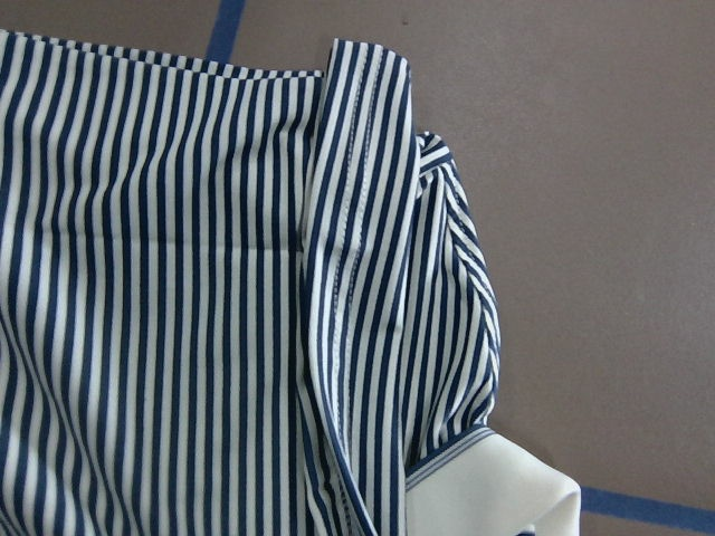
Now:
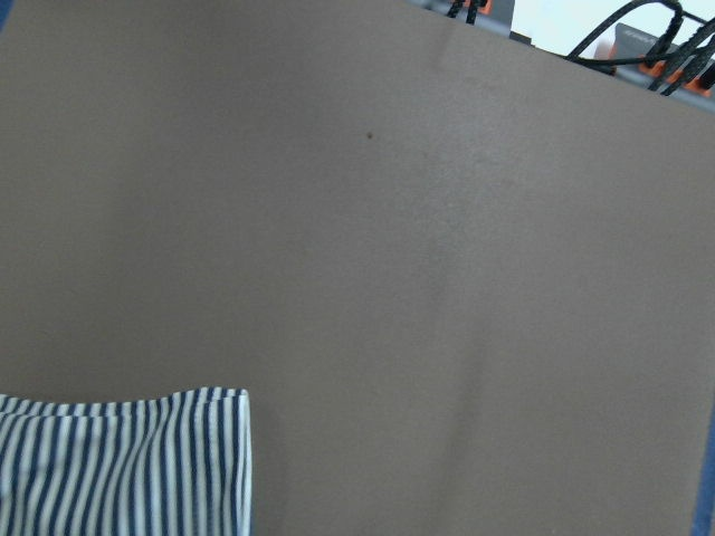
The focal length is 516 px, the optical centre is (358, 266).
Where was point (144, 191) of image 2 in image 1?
out of view
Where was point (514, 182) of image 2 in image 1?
out of view
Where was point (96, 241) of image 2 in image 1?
out of view
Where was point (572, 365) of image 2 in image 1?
out of view
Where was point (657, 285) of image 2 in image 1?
out of view
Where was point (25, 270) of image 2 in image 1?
out of view
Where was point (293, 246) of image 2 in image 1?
out of view
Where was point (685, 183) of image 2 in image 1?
out of view
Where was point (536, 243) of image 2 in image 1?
out of view
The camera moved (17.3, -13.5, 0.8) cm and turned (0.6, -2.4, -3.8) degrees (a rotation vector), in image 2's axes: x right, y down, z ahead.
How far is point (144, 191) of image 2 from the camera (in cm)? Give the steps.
Match in image 1: out of view, so can't triangulate
Depth: about 24.3 cm
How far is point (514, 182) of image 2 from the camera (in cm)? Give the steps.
Match in image 1: out of view, so can't triangulate
Depth: about 26.9 cm
